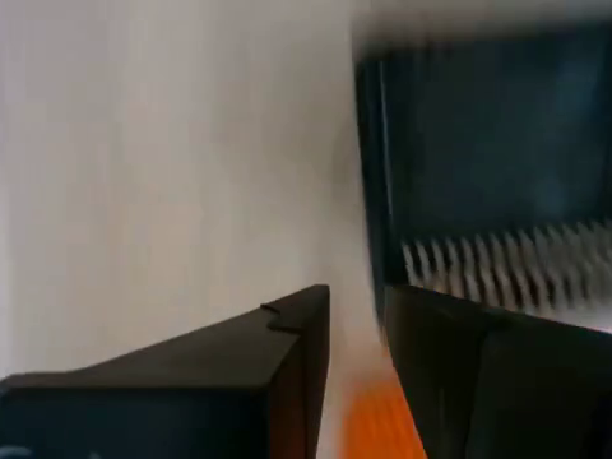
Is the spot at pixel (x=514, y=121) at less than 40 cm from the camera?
Yep

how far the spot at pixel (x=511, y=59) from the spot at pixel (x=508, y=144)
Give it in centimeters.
3.7 cm

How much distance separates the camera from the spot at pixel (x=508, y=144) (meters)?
0.189 m

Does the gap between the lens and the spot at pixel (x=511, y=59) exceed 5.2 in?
Yep

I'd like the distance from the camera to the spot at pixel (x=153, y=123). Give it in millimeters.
182 mm

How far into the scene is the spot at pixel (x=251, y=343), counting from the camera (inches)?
2.2 in

